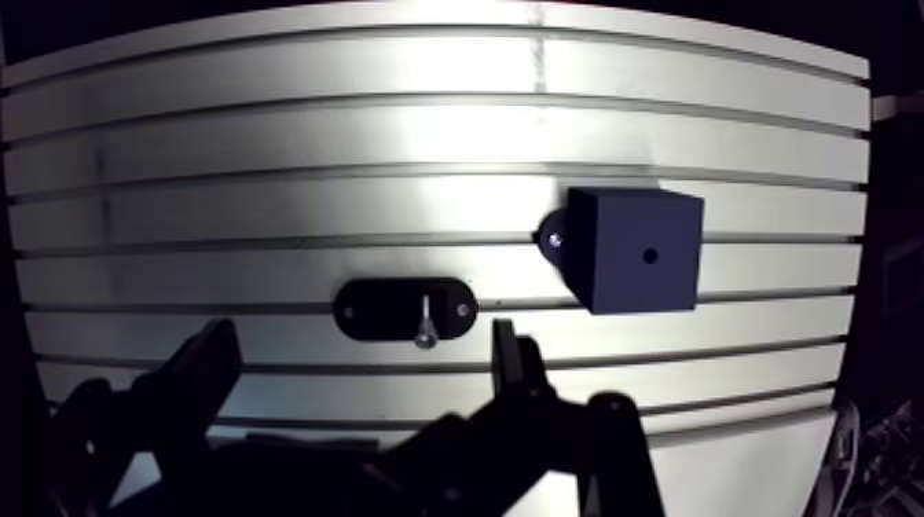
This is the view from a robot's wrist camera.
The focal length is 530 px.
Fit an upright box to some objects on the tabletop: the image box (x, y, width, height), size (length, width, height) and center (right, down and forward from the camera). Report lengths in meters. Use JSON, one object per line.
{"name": "dark blue box", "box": [562, 188, 142, 127], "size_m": [0.081, 0.078, 0.070], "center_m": [0.112, -0.012, 0.349]}

